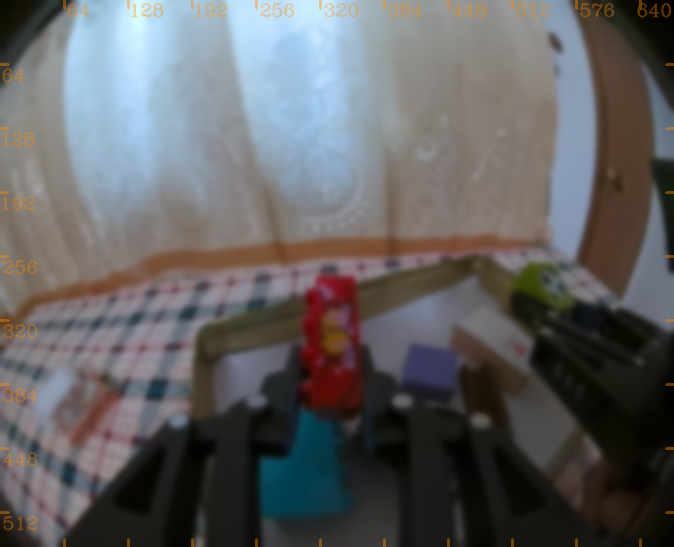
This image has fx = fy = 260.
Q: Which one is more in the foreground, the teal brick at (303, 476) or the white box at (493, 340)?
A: the teal brick
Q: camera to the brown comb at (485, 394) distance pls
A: about 14.3 centimetres
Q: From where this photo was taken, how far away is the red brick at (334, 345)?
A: about 9.9 centimetres
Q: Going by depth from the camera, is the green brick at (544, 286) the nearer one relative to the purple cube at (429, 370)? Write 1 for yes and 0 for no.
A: 1
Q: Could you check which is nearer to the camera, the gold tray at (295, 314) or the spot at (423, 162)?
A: the gold tray at (295, 314)
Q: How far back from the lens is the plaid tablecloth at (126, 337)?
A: about 23.3 centimetres
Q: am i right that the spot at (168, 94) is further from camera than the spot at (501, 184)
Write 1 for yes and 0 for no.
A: 0
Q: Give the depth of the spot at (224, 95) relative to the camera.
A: about 19.9 centimetres
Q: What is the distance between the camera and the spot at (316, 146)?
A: about 25.6 centimetres
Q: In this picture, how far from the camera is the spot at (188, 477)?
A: about 4.7 centimetres
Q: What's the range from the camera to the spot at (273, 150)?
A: about 25.9 centimetres
